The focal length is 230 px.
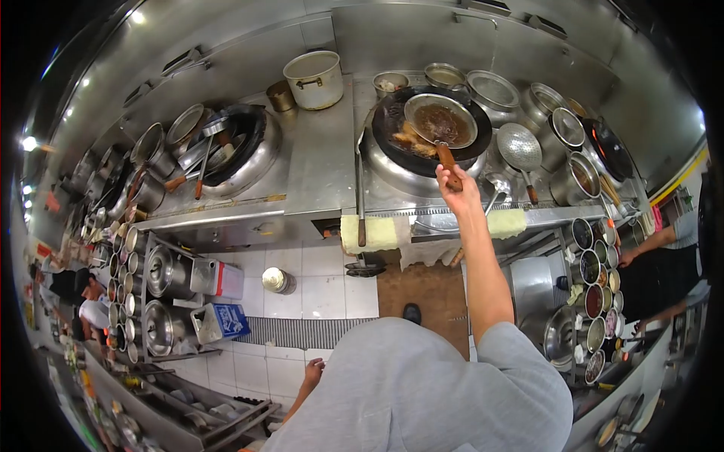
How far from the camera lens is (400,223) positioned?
2.613 ft

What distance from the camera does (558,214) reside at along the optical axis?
2.525 feet

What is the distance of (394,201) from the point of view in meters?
0.900

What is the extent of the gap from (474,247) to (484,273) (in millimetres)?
58

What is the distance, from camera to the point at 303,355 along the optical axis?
4.698ft

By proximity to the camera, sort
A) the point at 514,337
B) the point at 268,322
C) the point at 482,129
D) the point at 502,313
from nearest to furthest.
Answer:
the point at 514,337, the point at 502,313, the point at 482,129, the point at 268,322

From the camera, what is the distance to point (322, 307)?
1570 millimetres

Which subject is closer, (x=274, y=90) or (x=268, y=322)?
(x=274, y=90)

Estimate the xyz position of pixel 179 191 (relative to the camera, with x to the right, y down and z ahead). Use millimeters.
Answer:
(-1172, -218, 1100)

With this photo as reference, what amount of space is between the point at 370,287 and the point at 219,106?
155.9 cm

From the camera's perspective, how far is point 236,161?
90.3cm

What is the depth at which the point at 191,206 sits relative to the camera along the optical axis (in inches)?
40.80

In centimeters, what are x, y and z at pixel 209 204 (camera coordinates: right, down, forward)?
(-81.3, -11.3, 100.9)

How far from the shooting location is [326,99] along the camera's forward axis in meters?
1.000

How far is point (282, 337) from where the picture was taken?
1.510 m

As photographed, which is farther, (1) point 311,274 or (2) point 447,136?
(1) point 311,274

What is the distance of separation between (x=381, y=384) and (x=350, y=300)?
4.376 ft

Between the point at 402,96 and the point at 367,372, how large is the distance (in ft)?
3.198

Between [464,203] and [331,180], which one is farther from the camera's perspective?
[331,180]

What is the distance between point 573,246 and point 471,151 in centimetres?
63.8

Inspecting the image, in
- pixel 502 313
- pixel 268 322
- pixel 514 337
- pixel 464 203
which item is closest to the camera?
pixel 514 337

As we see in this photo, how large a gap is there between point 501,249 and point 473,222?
1.332 meters

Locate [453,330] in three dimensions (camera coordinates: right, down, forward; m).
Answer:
(0.621, 0.738, 1.431)
